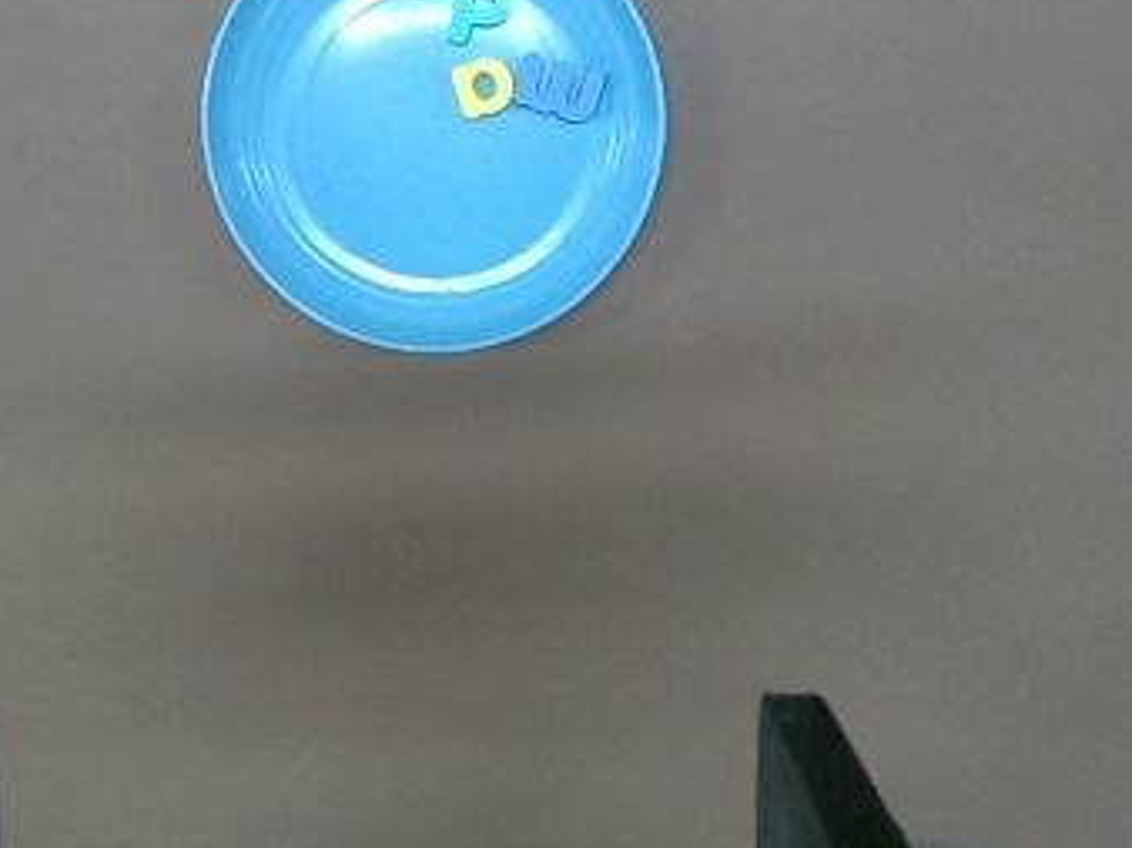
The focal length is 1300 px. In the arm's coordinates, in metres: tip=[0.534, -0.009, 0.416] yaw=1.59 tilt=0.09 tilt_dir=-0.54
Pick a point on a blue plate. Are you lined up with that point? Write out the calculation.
Blue plate: pixel (433, 115)
Spot straight below the gripper: (482, 222)
Gap right in the picture ≈ -0.020 m
Gap up in the picture ≈ 0.047 m
Picture right, in the arm's axes = (cos(yaw), sin(yaw)) = (cos(1.59), sin(1.59)) = (-0.019, 1.000)
Picture up, in the arm's axes = (-sin(yaw), cos(yaw)) = (-1.000, -0.019)
Move = gap right × picture right + gap up × picture up = -0.020 × (-0.019, 1.000) + 0.047 × (-1.000, -0.019) = (-0.047, -0.021) m
New position = tip + move = (0.534, -0.009) + (-0.047, -0.021) = (0.487, -0.030) m
Distance to move = √((-0.047)² + (-0.021)²) = 0.051 m
Lined up (within 0.02 m)? 0.051 ≥ 0.02, so no
